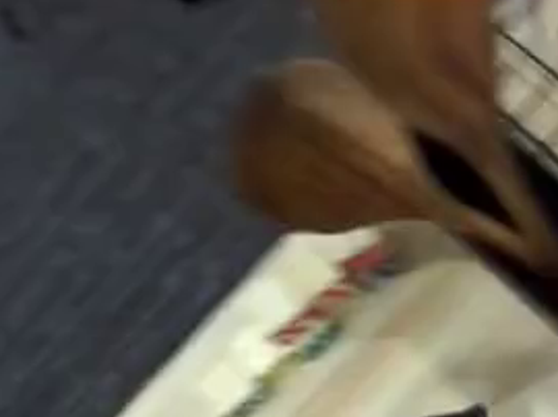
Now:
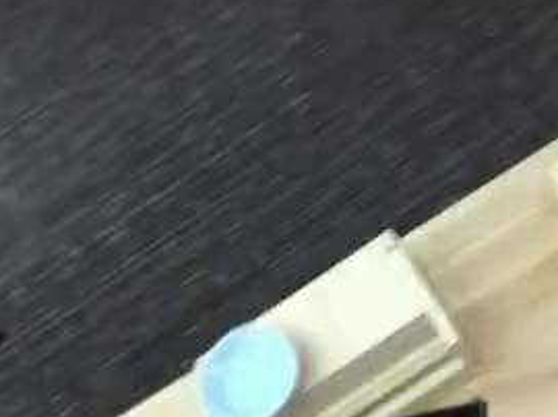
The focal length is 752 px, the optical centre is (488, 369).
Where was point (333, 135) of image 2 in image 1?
[21, 219]
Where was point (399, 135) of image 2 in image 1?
[100, 203]
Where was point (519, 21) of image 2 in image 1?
[202, 47]
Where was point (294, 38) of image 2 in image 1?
out of view
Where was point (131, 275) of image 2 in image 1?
out of view
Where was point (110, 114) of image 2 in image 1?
out of view
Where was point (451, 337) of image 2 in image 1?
out of view
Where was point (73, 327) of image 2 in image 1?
out of view
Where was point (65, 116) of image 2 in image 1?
out of view
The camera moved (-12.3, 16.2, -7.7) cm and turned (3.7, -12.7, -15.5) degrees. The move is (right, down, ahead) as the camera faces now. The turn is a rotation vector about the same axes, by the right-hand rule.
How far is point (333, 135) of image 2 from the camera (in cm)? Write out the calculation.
In image 1: (21, 219)
Lens distortion: small
With the camera's turn undone = (21, 219) rotated by (-3.7, 12.7, 15.5) degrees = (273, 195)
Parallax in x = 273 - 333 = -60 px
Pixels from centre = 273 - 488 = -215 px
Depth = (focal length · move right - pixels from centre · move ahead) / parallax = (752 · (-12.3) - (-215) · (-7.7)) / (-60) = (-9249.6 - 1655.5) / (-60) = -10905.1 / (-60) = 181.8 cm
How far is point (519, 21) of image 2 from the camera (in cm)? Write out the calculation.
In image 1: (202, 47)
Lens distortion: small
With the camera's turn undone = (202, 47) rotated by (-3.7, 12.7, 15.5) degrees = (465, 77)
Parallax in y = 77 - 21 = 56 px
Pixels from centre = 77 - 369 = -292 px
Depth = (focal length · move down - pixels from centre · move ahead) / parallax = (752 · 16.2 - (-292) · (-7.7)) / 56 = (12182.4 - 2248.4) / 56 = 9934 / 56 = 177.4 cm
